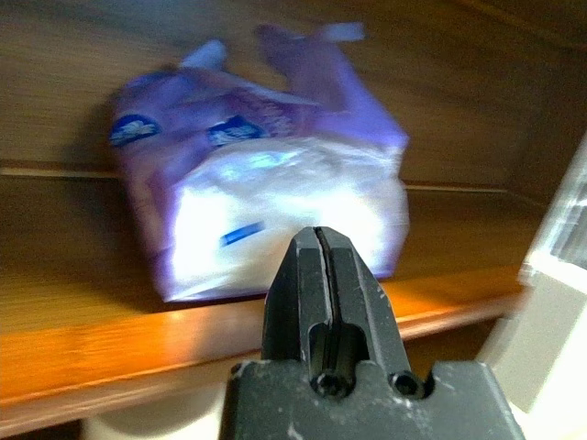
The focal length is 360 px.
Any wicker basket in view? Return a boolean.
False
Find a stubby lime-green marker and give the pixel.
Can't see any stubby lime-green marker.
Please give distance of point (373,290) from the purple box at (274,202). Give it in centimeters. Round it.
5
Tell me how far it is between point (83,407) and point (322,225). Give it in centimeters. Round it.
9
